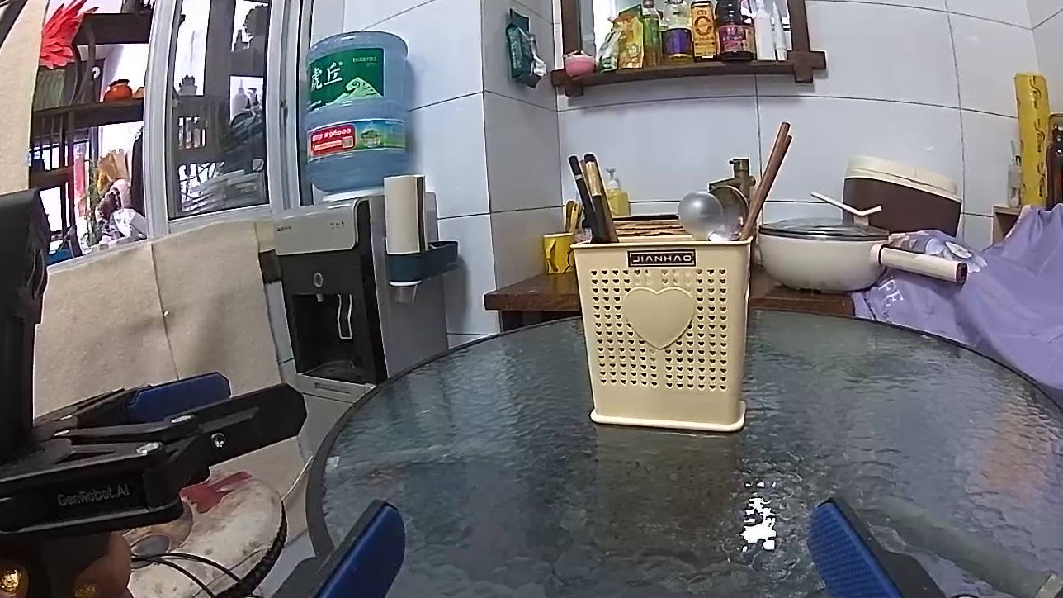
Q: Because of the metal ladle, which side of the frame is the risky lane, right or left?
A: Right
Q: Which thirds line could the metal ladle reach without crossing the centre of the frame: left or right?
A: Right
